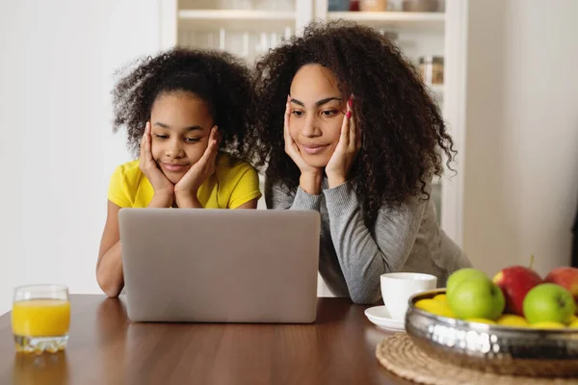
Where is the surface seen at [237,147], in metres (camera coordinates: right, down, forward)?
(-0.15, -0.13, 1.90)

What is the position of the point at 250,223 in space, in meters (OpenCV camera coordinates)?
(-0.06, 0.05, 1.05)

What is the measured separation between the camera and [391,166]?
1550mm

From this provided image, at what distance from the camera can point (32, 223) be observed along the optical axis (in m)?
3.07

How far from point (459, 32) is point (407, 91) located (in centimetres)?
116

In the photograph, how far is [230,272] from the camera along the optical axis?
1066 mm

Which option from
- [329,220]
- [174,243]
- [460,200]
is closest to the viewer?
[174,243]

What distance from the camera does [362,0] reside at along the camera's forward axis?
2693mm

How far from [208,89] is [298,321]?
0.85 metres

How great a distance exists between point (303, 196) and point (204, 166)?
28 cm

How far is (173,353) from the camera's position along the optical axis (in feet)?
3.01

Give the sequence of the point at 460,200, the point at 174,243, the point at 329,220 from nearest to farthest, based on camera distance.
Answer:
the point at 174,243
the point at 329,220
the point at 460,200

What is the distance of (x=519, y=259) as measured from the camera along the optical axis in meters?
3.02

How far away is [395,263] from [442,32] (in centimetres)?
151

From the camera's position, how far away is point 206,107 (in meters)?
1.72

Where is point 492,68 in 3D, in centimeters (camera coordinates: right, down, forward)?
(90, -55, 297)

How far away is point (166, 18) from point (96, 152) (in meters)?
0.74

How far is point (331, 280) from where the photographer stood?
159 cm

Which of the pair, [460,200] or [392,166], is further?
[460,200]

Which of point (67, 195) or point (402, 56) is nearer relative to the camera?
point (402, 56)

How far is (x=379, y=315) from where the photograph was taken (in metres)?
1.15

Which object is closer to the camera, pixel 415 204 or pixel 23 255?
pixel 415 204

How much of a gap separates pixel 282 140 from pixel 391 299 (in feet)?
2.40
